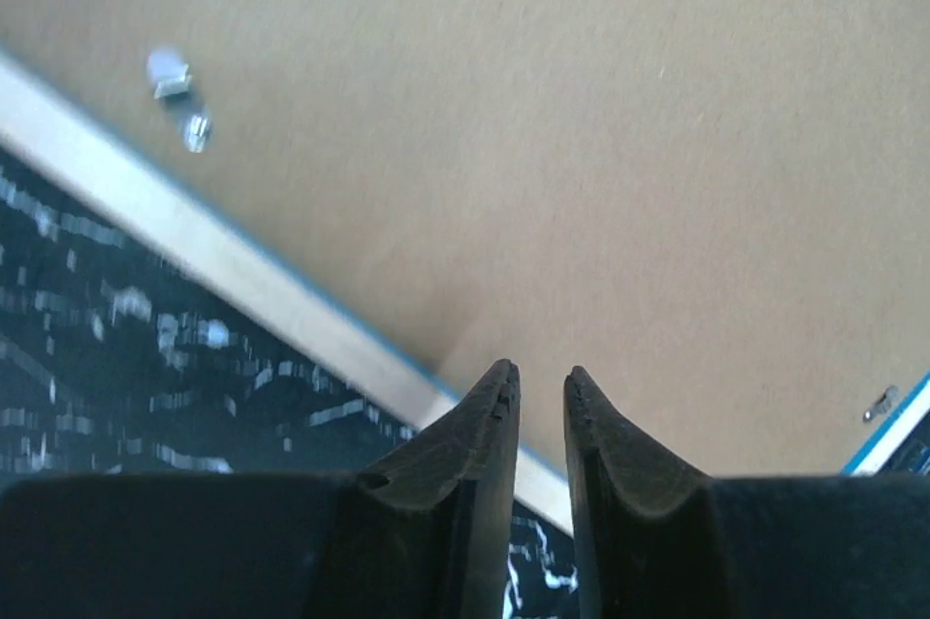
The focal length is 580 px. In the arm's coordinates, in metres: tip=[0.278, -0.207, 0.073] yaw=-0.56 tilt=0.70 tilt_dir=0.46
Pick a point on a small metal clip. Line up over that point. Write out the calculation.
Small metal clip: at (169, 77)
Spot straight below the gripper: (484, 319)
Error right in the picture ≈ -0.078 m
Error up in the picture ≈ 0.073 m
Picture right, in the arm's axes = (cos(yaw), sin(yaw)) = (cos(-0.56), sin(-0.56)) = (0.847, -0.531)
Picture up, in the arm's axes = (-sin(yaw), cos(yaw)) = (0.531, 0.847)
Move = error right × picture right + error up × picture up = -0.078 × (0.847, -0.531) + 0.073 × (0.531, 0.847) = (-0.027, 0.103) m
Goal = tip + move = (0.278, -0.207) + (-0.027, 0.103) = (0.251, -0.104) m
Distance to move = √((-0.027)² + 0.103²) = 0.106 m
Lined up before the move (within 0.02 m)? 0.106 ≥ 0.02, so no
